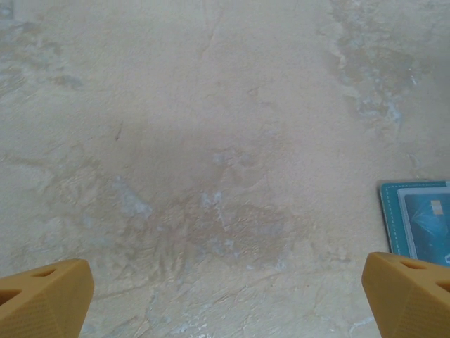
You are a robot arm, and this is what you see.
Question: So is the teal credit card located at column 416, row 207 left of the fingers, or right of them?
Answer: Right, as far as I can tell.

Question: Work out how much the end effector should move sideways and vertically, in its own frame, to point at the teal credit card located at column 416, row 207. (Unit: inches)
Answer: Move the gripper 5.7 inches right and 1.8 inches down.

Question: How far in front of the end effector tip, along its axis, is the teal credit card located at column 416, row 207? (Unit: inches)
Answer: Around 4.0 inches to go.

